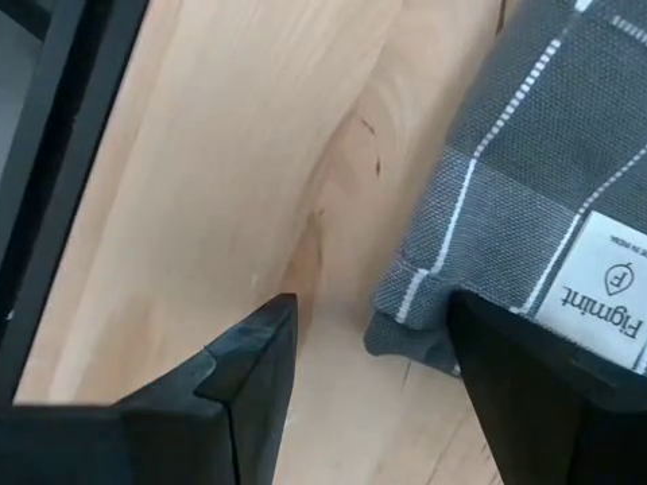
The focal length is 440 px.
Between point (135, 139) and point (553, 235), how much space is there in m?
0.10

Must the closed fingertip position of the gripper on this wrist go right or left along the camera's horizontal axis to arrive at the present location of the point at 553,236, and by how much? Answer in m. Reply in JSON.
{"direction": "right", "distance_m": 0.039}

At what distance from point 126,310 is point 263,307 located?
0.04 meters

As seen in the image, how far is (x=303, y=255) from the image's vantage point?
0.350ft

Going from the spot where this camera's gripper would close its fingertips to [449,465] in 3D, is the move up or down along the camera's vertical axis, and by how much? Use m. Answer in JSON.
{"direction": "down", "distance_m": 0.042}

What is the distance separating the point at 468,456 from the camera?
0.12 meters

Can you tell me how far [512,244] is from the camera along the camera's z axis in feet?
0.32

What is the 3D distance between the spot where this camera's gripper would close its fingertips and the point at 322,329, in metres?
0.01

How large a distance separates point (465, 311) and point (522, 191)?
30mm

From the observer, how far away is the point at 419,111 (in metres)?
0.10

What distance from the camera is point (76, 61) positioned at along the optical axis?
9.9 centimetres

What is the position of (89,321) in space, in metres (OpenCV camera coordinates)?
(-0.059, 0.020, 0.111)

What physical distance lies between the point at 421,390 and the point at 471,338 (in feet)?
0.09

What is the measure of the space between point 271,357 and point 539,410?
46mm

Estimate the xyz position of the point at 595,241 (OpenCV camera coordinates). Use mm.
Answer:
(62, 0, 98)

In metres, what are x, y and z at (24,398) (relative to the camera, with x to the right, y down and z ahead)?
(-0.078, 0.041, 0.116)

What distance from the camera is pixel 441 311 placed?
10.3 cm

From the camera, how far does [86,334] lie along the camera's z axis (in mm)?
111

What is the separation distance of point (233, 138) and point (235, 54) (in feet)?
0.06

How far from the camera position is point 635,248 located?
3.83 inches

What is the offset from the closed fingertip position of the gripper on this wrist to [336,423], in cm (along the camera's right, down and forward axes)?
(-1.0, 3.0, 0.6)

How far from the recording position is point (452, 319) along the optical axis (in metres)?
0.10
